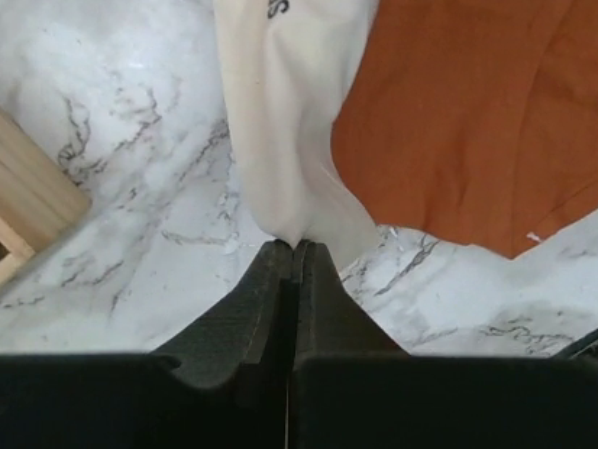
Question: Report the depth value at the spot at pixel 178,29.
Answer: About 20.6cm from the camera.

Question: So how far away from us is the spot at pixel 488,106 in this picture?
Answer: Looks like 21.1cm.

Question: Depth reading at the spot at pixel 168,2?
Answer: 20.2cm.

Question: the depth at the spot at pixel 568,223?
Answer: The spot at pixel 568,223 sits about 22.8cm away.

